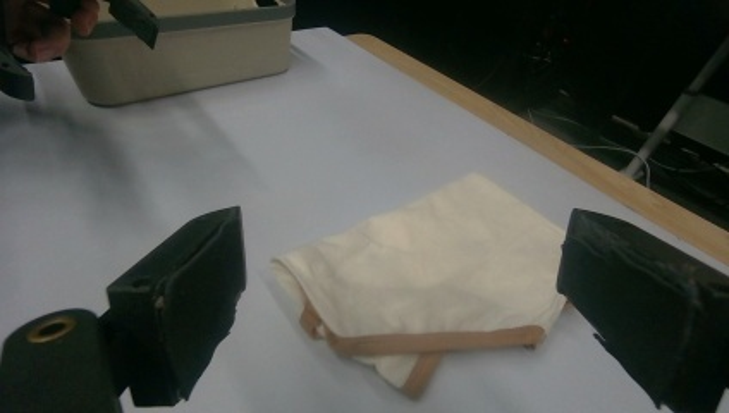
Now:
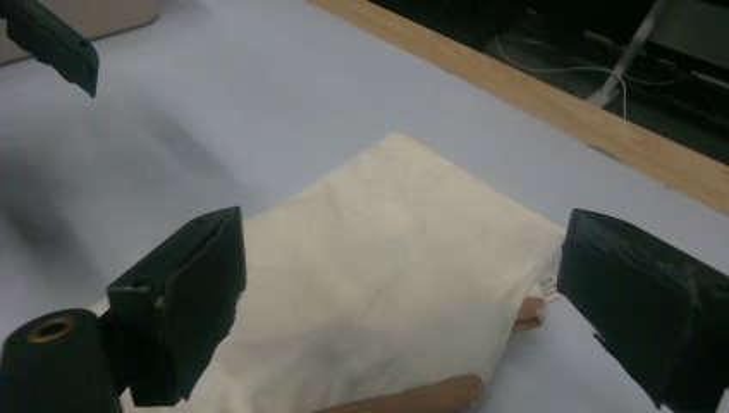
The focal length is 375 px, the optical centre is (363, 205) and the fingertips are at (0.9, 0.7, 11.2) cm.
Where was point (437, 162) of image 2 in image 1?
[507, 197]
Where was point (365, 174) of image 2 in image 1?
[455, 198]
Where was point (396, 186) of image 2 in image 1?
[478, 209]
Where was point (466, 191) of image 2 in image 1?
[529, 219]
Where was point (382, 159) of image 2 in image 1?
[466, 190]
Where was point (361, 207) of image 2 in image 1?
[455, 219]
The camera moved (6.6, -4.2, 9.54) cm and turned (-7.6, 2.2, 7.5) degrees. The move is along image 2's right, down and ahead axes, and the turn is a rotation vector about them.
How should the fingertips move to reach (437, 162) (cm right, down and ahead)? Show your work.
Match in image 1: (507, 197)
Lens distortion: small
With the camera's turn undone = (507, 197) rotated by (7.6, -2.2, -7.5) degrees = (487, 129)
Shift in x = 487 − 437 = 50 px
Pixels from centre = 487 − 363 = 124 px
Depth = (focal length × move right − pixels from centre × move ahead) ÷ shift = (375 × 6.6 − 124 × 9.54) ÷ 50 = (2475 − 1182.96) ÷ 50 = 1292.04 ÷ 50 = 25.8 cm
Right of the camera = (x − centre x) × depth ÷ focal length = (437 − 363) × 25.8 ÷ 375 = 5.1 cm
Down from the camera = (y − centre y) × depth ÷ focal length = (162 − 205) × 25.8 ÷ 375 = -3.0 cm
Offset = (right, down, depth) − fingertips = (5.1, -3.0, 25.8) − (0.9, 0.7, 11.2) = (4.2, -3.7, 14.6) cm
If I closed now, would that point be between the fingertips? no
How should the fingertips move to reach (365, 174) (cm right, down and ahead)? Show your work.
Match in image 1: (455, 198)
Lens distortion: small
With the camera's turn undone = (455, 198) rotated by (7.6, -2.2, -7.5) degrees = (436, 137)
Shift in x = 436 − 365 = 71 px
Pixels from centre = 436 − 363 = 73 px
Depth = (focal length × move right − pixels from centre × move ahead) ÷ shift = (375 × 6.6 − 73 × 9.54) ÷ 71 = (2475 − 696.42) ÷ 71 = 1778.58 ÷ 71 = 25.1 cm
Right of the camera = (x − centre x) × depth ÷ focal length = (365 − 363) × 25.1 ÷ 375 = 0.1 cm
Down from the camera = (y − centre y) × depth ÷ focal length = (174 − 205) × 25.1 ÷ 375 = -2.1 cm
Offset = (right, down, depth) − fingertips = (0.1, -2.1, 25.1) − (0.9, 0.7, 11.2) = (-0.8, -2.8, 13.9) cm
If I closed now, would that point be between the fingertips? no
